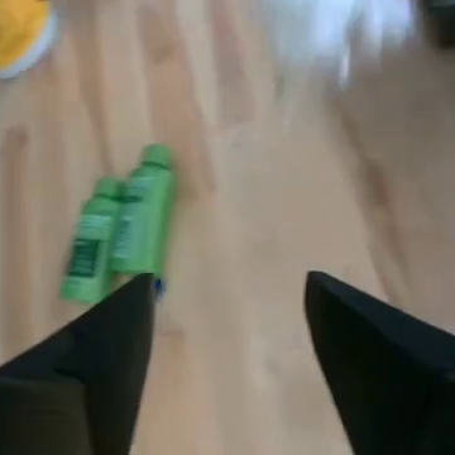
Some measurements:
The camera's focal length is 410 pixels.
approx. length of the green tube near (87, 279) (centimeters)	9.5
